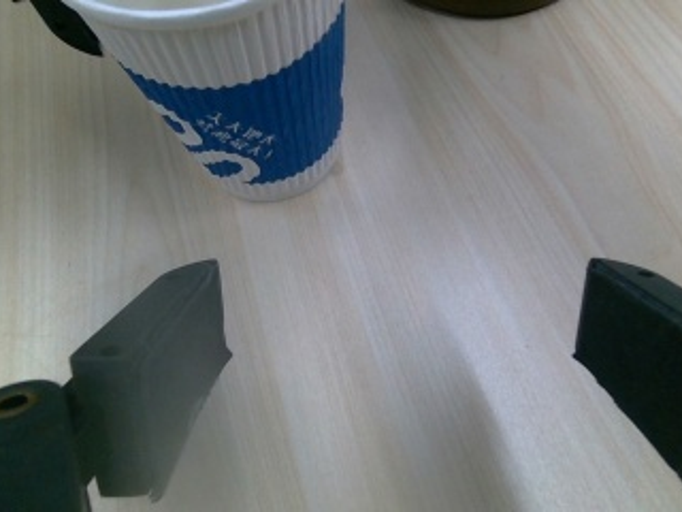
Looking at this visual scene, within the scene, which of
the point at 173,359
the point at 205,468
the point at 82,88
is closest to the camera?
the point at 173,359

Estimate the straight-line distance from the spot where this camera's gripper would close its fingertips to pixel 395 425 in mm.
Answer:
56

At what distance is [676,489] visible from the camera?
130 mm

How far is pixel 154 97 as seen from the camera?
128 mm

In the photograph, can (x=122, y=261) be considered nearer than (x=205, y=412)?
No

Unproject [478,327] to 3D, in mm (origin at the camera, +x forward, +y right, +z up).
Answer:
(154, 46, -24)

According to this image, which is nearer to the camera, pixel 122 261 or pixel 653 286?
pixel 653 286

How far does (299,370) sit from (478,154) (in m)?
0.108

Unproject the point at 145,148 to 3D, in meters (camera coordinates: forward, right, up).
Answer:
(0.199, -0.082, 0.046)

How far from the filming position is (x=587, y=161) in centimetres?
17.8

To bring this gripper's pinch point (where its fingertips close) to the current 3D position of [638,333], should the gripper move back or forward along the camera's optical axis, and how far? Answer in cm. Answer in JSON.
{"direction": "back", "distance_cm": 3.4}

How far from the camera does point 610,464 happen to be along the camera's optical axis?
0.134 metres

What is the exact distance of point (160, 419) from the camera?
72 mm

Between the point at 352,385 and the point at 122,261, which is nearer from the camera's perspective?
the point at 352,385

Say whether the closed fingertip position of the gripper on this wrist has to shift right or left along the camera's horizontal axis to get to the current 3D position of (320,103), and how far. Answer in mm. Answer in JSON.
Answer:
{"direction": "left", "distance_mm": 19}

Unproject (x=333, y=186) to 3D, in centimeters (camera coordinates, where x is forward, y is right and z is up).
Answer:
(18.3, -0.3, 2.7)

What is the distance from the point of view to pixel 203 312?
89 millimetres

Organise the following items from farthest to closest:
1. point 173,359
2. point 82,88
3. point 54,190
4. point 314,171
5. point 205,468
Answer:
point 82,88, point 54,190, point 314,171, point 205,468, point 173,359

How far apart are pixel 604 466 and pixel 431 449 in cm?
5.1

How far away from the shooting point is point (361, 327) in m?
0.158

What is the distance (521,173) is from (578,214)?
1.04 inches

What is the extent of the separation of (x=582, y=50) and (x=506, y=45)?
0.112 feet

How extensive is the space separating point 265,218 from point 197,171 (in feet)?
0.124

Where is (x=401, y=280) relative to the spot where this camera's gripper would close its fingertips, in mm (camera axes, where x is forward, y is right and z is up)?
(52, 8, -2)

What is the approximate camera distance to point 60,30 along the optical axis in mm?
129

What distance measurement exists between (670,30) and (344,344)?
8.08 inches

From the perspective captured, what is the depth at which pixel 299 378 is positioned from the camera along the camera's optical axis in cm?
15.2
